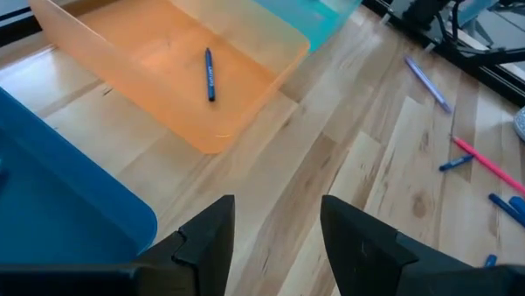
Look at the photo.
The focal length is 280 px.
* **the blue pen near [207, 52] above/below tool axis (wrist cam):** 62 millimetres up
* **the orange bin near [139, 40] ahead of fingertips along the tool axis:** 282 millimetres
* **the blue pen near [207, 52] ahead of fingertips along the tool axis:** 300 millimetres
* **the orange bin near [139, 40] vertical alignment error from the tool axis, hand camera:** 76 millimetres up
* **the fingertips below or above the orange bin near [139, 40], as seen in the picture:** below
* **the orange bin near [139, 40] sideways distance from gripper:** 158 millimetres left
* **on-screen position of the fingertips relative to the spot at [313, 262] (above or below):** above
